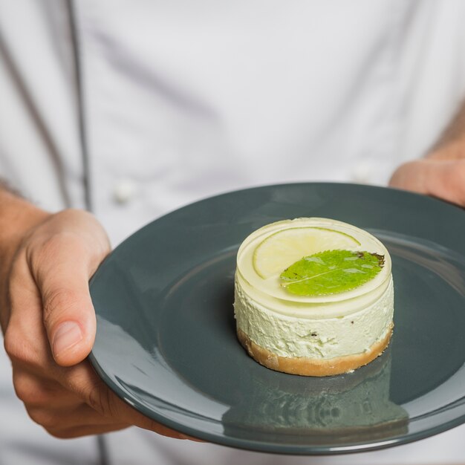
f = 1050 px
The distance separating the dessert @ [313, 296] and the cake crust @ [313, 363] is roughly 0.034 m.
Measured along its longest side, the lime slice is about 0.050 m.
The width across the white cream layer @ [317, 313] works out to 0.074 m.
For the dessert, the width is 0.075 m.
